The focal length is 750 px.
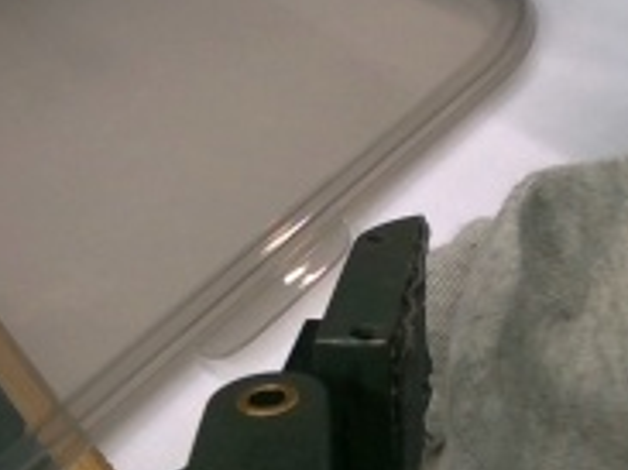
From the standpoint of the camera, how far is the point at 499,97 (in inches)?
7.76

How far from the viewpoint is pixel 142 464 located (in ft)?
0.532

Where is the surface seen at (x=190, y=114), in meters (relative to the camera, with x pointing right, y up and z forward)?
(-0.034, 0.034, 0.225)

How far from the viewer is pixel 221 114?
221 mm

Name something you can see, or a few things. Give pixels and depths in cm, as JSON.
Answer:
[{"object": "grey sock", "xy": [585, 348], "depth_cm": 12.8}]

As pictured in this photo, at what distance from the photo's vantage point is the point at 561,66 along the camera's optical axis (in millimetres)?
198

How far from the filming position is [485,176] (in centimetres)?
18.2

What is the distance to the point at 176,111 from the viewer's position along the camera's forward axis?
0.747 feet

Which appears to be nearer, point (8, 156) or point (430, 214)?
point (430, 214)

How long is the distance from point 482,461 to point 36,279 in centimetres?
12.5

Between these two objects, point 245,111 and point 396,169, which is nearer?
point 396,169

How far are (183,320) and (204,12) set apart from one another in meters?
0.122

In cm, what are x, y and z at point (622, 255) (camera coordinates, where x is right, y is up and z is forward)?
(5.6, -0.4, 12.8)

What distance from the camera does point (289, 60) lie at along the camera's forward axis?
229 millimetres

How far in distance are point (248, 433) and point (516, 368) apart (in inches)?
2.92

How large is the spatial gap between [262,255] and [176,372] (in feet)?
0.105

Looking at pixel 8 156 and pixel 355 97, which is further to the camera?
pixel 8 156

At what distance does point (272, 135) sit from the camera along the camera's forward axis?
210 mm
